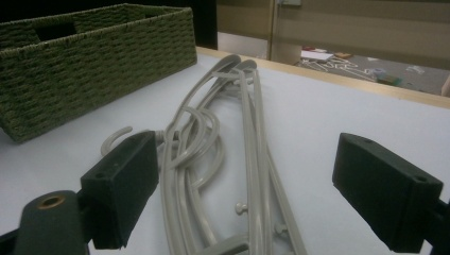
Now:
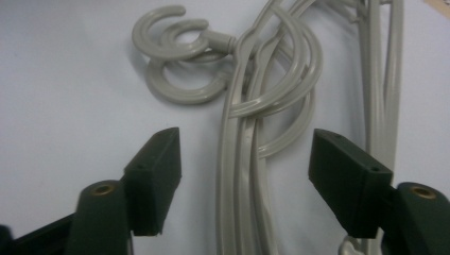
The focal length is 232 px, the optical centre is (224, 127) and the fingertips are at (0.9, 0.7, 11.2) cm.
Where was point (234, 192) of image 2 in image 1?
[175, 213]
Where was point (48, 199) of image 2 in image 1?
out of view
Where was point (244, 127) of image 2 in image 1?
[177, 174]
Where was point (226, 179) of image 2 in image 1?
[169, 205]
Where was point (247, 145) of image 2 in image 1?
[181, 183]
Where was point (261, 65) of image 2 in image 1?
[183, 138]
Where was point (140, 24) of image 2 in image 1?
[104, 144]
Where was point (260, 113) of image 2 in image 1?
[188, 161]
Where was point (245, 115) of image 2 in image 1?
[177, 164]
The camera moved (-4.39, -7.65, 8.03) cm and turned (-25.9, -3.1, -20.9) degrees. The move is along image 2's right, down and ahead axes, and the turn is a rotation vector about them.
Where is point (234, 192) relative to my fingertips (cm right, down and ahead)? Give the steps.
Same point in image 1: (175, 213)
Lens distortion: small
With the camera's turn undone = (175, 213) rotated by (25.9, 3.1, 20.9) degrees = (182, 87)
Disparity in y = 87 − 192 = -105 px
Pixels from centre = 87 − 127 = -40 px
Depth = (focal length × move down − pixels from centre × move ahead) ÷ disparity = (232 × (-7.65) − (-40) × 8.03) ÷ (-105) = (-1774.8 − (-321.2)) ÷ (-105) = -1453.6 ÷ (-105) = 13.8 cm
Right of the camera = (x − centre x) × depth ÷ focal length = (234 − 224) × 13.8 ÷ 232 = 0.6 cm
Down from the camera = (y − centre y) × depth ÷ focal length = (192 − 127) × 13.8 ÷ 232 = 3.9 cm
From the fingertips = (right, down, depth) − fingertips = (0.6, 3.9, 13.8) − (0.9, 0.7, 11.2) = (-0.3, 3.2, 2.6) cm
Between the fingers? no
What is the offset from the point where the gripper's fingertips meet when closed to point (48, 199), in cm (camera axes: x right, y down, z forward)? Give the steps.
Same point in image 1: out of view, so can't triangulate
Depth by eye ≈ 13.4 cm
Right of the camera = (x − centre x) × depth ÷ focal length = (48 − 224) × 13.4 ÷ 232 = -10.2 cm
Down from the camera = (y − centre y) × depth ÷ focal length = (199 − 127) × 13.4 ÷ 232 = 4.2 cm
From the fingertips = (right, down, depth) − fingertips = (-10.2, 4.2, 13.4) − (0.9, 0.7, 11.2) = (-11.1, 3.5, 2.2) cm
Between the fingers? no
